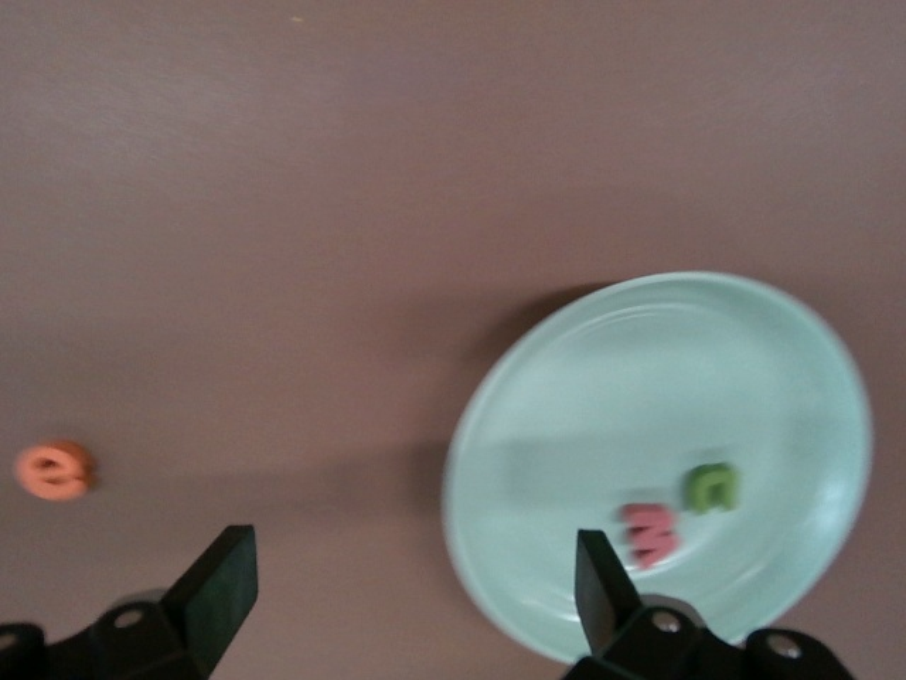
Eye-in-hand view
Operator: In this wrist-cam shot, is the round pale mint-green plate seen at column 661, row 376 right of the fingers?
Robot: yes
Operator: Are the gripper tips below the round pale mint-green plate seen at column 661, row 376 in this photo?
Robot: yes
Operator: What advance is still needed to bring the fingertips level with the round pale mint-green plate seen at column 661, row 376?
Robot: 0.096 m
